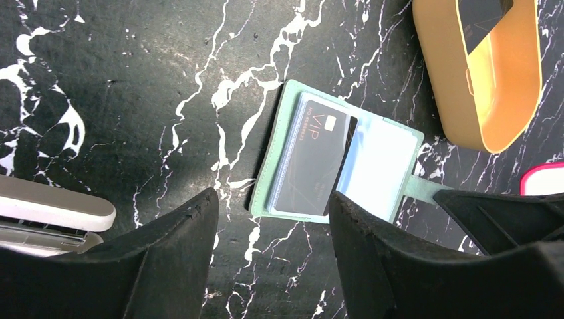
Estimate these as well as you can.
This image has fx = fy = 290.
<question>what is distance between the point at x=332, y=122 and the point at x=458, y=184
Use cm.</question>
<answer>About 21.4 cm</answer>
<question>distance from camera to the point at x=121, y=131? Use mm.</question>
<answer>About 169 mm</answer>
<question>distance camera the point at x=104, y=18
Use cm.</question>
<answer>About 15.3 cm</answer>
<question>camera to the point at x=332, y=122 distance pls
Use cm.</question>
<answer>About 22.3 cm</answer>
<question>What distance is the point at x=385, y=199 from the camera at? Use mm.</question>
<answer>About 274 mm</answer>
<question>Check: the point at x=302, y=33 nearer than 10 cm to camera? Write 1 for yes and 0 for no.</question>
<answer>0</answer>
